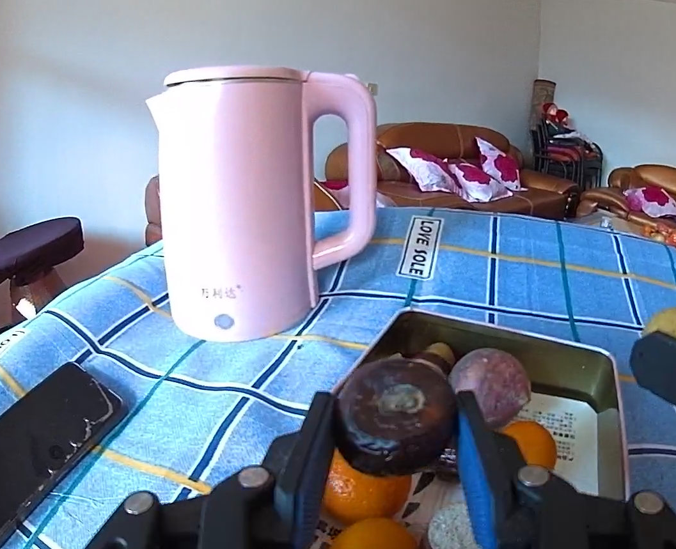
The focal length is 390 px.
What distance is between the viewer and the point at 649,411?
0.661 ft

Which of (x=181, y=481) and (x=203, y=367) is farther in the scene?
(x=203, y=367)

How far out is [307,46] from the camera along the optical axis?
2.216 m

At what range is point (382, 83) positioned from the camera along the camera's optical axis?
263.9cm

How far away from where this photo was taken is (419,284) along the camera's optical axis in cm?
37.4

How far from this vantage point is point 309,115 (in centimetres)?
29.4

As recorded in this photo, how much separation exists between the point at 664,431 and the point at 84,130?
230.2 cm

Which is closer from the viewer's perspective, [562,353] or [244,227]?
[562,353]

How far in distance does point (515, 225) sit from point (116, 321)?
1.406 feet

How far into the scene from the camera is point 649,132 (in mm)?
2888

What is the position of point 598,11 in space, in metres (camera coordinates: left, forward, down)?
(-2.723, 2.900, -3.066)

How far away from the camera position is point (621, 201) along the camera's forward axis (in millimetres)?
2637

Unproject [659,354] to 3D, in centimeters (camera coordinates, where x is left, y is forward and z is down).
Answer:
(-9.1, 8.2, 2.2)

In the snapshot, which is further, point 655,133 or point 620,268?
point 655,133

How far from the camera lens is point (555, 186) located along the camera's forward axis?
3.019 m

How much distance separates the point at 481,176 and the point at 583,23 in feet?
9.287

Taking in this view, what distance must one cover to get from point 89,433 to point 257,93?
0.836 feet
